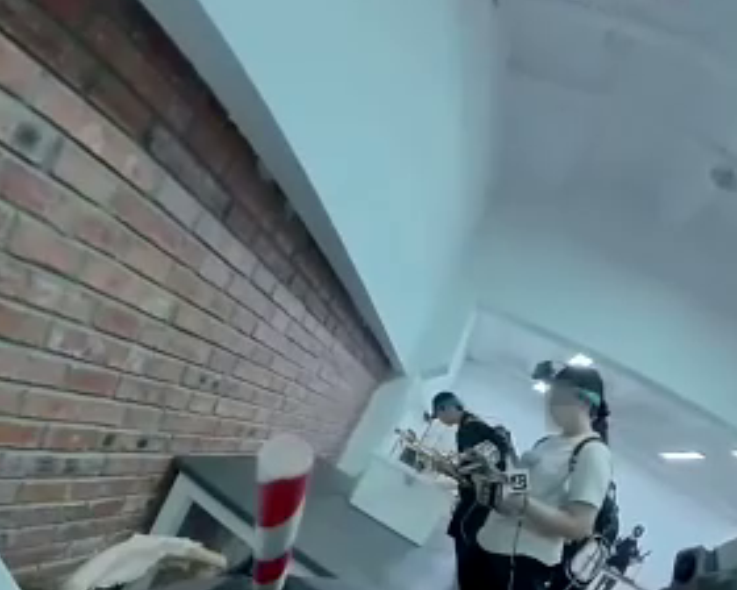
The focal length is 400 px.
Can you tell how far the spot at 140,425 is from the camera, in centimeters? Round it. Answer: 74cm.
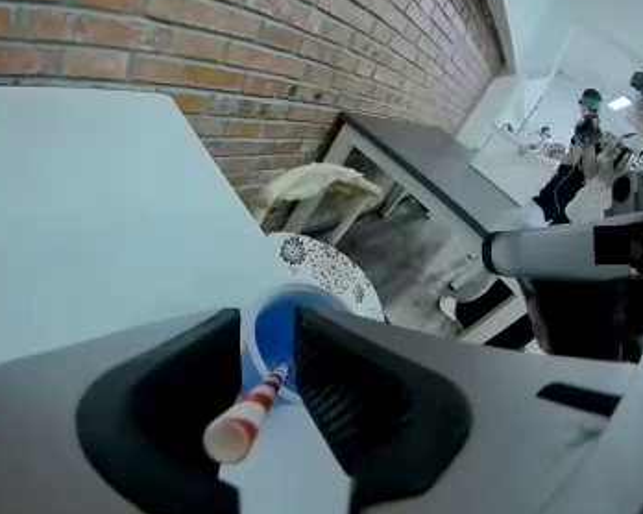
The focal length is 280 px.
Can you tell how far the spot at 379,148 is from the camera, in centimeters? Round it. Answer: 84cm.
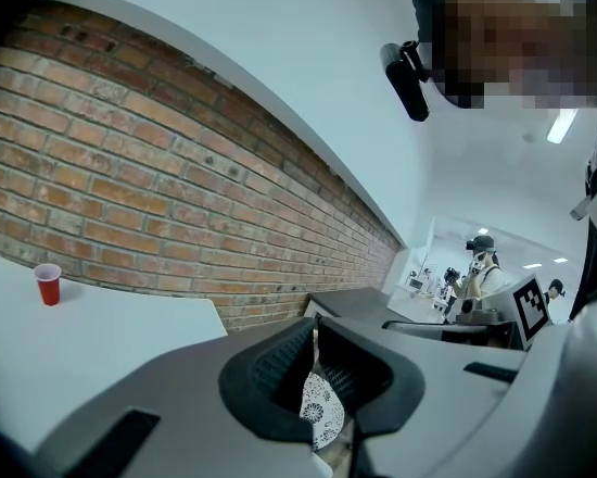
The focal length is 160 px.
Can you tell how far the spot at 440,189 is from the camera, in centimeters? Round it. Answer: 206cm.
